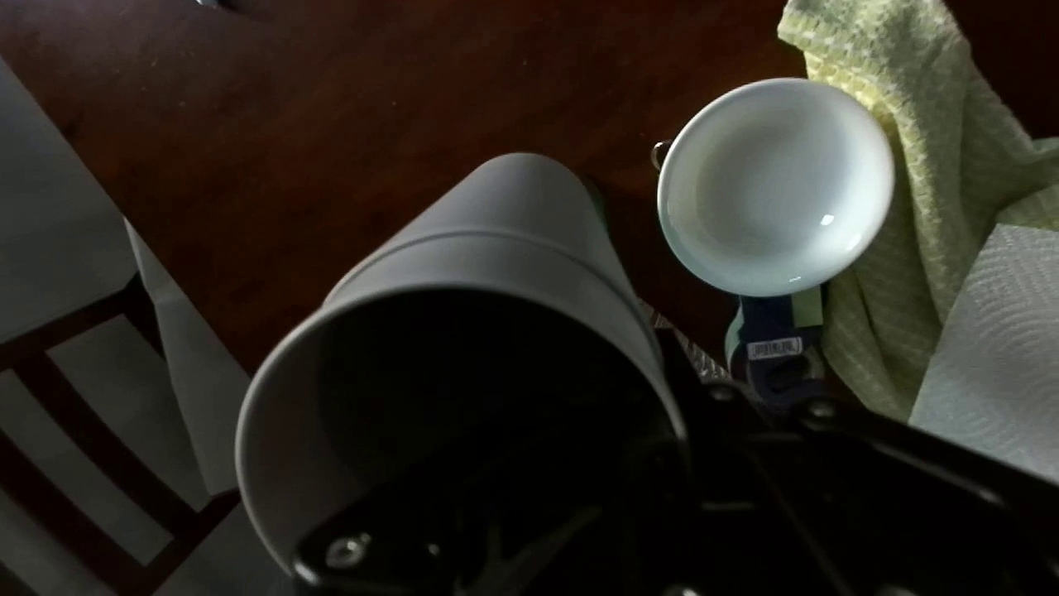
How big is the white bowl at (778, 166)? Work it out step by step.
Real size ≈ 13.4 cm
Opposite edges: (658, 187), (892, 187)
Size in the image = 892 − 658 = 234 px
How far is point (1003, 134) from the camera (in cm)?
36.7
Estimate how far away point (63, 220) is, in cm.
101.9
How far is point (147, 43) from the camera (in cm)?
47.4
